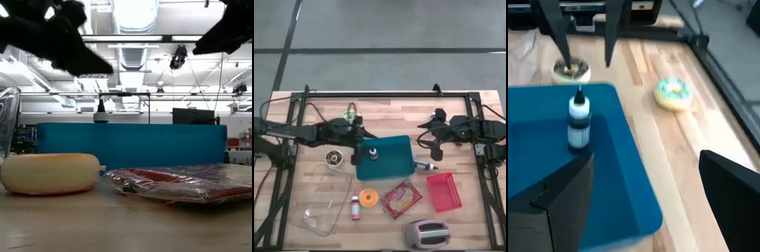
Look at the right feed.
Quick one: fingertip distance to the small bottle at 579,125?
21.9 centimetres.
